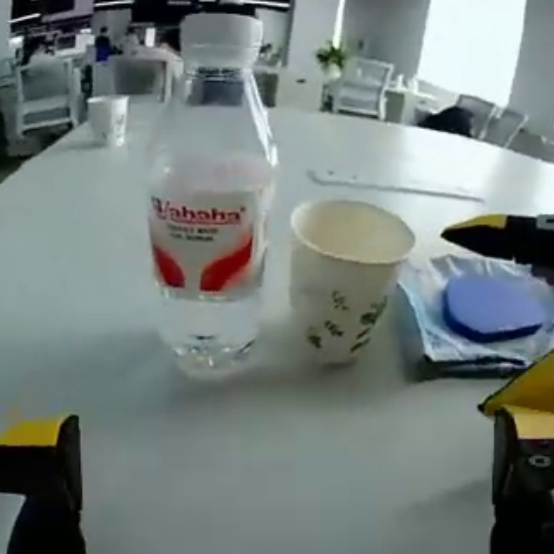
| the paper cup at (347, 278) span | 96 mm |
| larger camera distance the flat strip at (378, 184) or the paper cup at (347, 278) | the flat strip |
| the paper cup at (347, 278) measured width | 54 mm |
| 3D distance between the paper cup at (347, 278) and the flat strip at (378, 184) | 370 mm |
